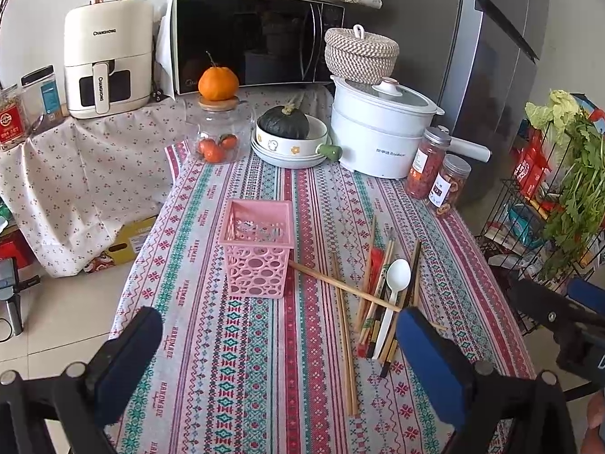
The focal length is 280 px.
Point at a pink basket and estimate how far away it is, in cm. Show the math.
Location: (258, 230)
Opposite edges: (255, 296), (258, 200)
Span in pixels = √((258 - 255)² + (296 - 200)²) = 96 px
Physical span ≈ 11.6 cm
Depth = focal length × physical span / span in pixels = 280 × 11.6 / 96 = 33.8 cm
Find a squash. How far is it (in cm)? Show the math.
Location: (286, 122)
Opposite edges: (262, 114), (309, 125)
Span in pixels = √((309 - 262)² + (125 - 114)²) = 48 px
Physical span ≈ 9.6 cm
Depth = focal length × physical span / span in pixels = 280 × 9.6 / 48 = 56.0 cm
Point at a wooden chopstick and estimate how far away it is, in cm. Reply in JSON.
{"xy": [352, 398], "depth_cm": 24.6}
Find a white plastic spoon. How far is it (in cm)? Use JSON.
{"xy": [399, 271], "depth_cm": 37.0}
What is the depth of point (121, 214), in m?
0.638
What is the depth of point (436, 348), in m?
0.074
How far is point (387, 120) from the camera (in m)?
0.458
